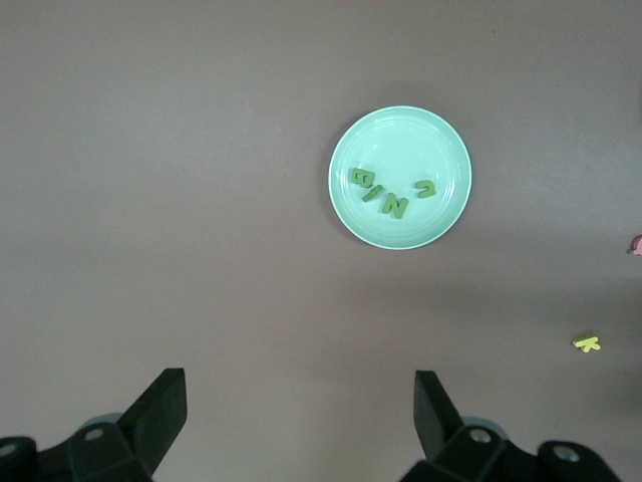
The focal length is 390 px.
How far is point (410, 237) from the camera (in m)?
0.568
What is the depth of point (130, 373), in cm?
64.7
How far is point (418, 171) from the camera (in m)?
0.561
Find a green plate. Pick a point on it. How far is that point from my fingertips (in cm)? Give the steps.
Where the fingertips would meet: at (299, 392), depth ≈ 16.4 cm
Green plate: at (402, 146), depth ≈ 55.6 cm
Ahead = object depth − fingertip depth = 55.6 − 16.4 = 39.2 cm
Right of the fingertips ≈ 12.3 cm
Down from the fingertips ≈ -20.4 cm
Straight-line distance = √(ahead² + right² + down²) = √(39.2² + 12.3² + (-20.4)²) = 45.9 cm
